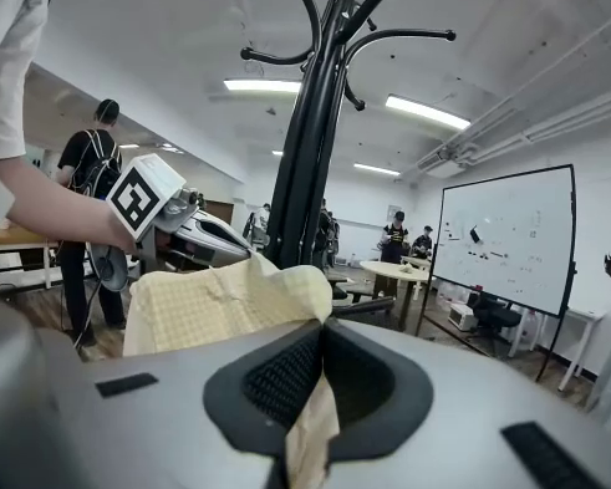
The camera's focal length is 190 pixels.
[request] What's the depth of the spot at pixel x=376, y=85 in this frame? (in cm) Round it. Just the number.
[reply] 243
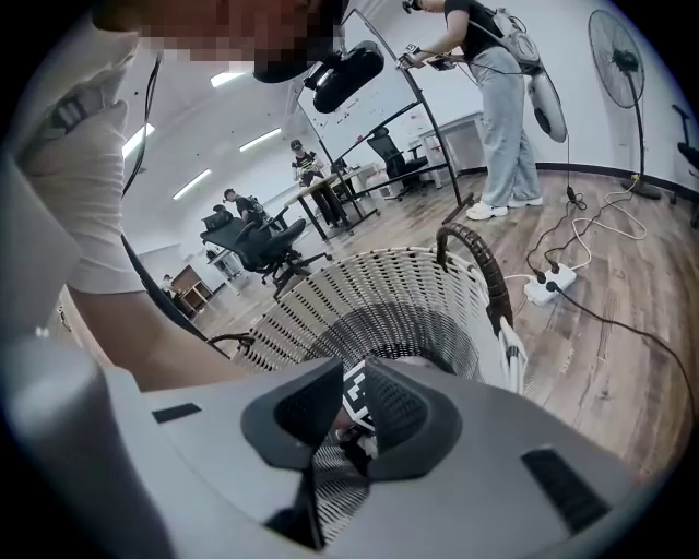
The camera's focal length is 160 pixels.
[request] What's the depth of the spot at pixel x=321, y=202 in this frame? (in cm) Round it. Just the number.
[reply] 265
